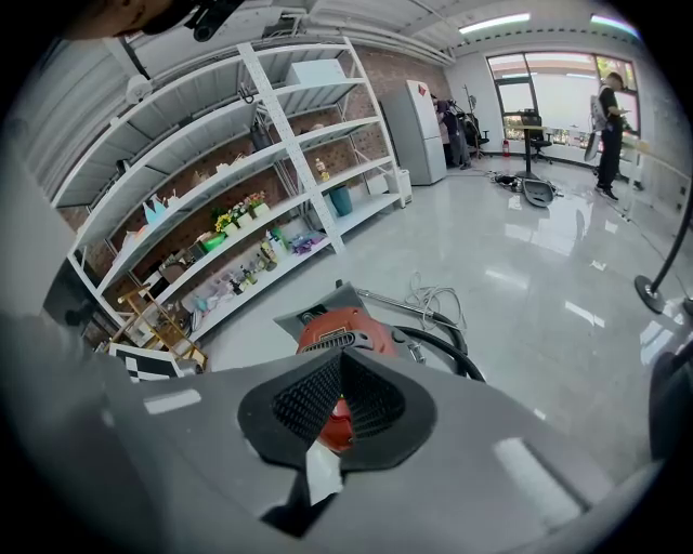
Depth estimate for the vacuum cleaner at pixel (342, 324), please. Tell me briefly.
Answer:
Roughly 0.3 m from the viewpoint.
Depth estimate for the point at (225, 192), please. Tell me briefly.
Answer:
Roughly 1.2 m from the viewpoint.
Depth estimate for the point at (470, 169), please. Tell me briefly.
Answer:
Roughly 2.0 m from the viewpoint.
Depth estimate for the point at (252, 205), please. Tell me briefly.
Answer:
Roughly 1.1 m from the viewpoint.
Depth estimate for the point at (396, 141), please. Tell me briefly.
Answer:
Roughly 1.8 m from the viewpoint.
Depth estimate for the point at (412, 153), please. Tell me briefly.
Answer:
Roughly 1.7 m from the viewpoint.
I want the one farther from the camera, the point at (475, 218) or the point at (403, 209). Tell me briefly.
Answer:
Looks like the point at (403, 209).
